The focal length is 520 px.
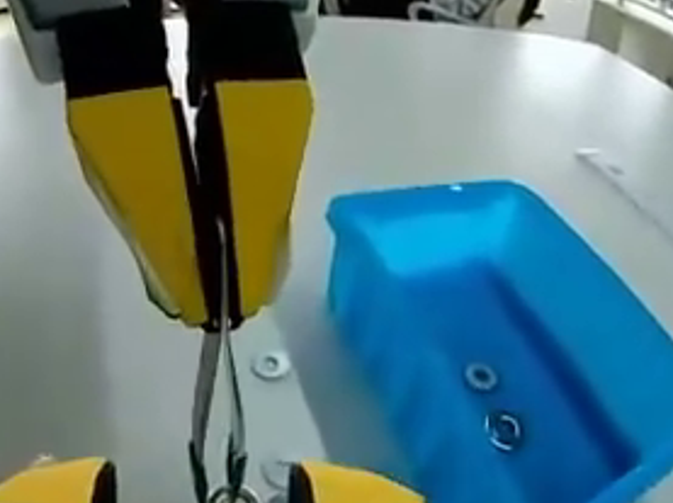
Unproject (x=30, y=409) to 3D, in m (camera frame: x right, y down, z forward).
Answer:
(-0.118, 0.065, 0.171)

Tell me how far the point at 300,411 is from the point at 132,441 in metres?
0.067

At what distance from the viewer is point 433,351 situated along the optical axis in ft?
0.551

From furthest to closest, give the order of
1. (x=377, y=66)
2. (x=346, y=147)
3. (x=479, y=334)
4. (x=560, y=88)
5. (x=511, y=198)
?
(x=560, y=88) → (x=377, y=66) → (x=346, y=147) → (x=511, y=198) → (x=479, y=334)

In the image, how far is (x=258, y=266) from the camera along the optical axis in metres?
0.095

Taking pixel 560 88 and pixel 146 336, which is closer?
pixel 146 336

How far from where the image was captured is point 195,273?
0.091 m

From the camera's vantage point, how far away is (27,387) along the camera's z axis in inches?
6.99

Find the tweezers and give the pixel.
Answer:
[217,394]

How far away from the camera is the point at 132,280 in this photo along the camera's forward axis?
0.239m

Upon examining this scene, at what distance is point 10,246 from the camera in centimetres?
24.1

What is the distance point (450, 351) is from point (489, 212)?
3.13 inches

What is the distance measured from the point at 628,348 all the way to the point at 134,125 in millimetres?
219

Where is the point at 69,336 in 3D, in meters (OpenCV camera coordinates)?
(-0.117, 0.039, 0.204)

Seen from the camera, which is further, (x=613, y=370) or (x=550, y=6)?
(x=550, y=6)

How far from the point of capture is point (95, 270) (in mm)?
240

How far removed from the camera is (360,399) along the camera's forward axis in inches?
8.24

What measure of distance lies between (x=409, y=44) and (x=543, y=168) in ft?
1.081
